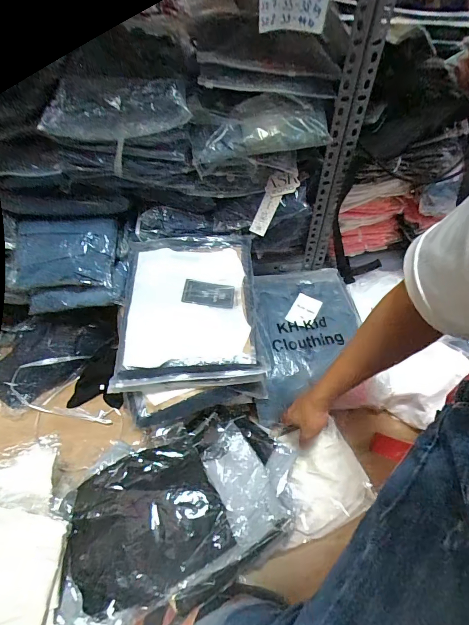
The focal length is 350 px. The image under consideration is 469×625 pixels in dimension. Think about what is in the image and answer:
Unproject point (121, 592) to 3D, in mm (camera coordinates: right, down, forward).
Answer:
(-165, 406, 502)

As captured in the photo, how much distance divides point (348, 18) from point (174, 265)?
80.6cm

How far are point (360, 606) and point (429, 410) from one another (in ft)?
2.049

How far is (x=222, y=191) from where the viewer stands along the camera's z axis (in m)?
0.698

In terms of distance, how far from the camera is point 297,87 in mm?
557

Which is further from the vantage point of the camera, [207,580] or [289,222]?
[289,222]

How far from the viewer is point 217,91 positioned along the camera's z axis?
55.3cm

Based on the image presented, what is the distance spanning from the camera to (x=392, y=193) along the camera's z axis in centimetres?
75.7

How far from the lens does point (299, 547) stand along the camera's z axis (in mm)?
628

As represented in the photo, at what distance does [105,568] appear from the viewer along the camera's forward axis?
0.517 m

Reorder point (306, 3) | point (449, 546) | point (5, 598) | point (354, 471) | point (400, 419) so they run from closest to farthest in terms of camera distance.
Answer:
point (449, 546), point (306, 3), point (5, 598), point (354, 471), point (400, 419)

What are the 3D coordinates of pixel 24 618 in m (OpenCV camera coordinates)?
(-0.298, 0.435, 0.491)

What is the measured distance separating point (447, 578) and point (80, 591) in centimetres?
53.1

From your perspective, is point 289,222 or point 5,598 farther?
point 289,222

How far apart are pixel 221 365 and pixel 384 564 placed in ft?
1.301

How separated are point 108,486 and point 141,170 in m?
0.562

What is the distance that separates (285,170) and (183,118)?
0.213 metres

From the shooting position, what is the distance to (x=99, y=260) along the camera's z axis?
0.703 meters

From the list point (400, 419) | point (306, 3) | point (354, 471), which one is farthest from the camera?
point (400, 419)

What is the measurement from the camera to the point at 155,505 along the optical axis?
55.2 cm

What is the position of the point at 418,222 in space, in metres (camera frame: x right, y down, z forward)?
(0.428, -0.210, 0.806)

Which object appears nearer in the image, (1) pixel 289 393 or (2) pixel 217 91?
(2) pixel 217 91

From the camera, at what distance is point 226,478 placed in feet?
1.966
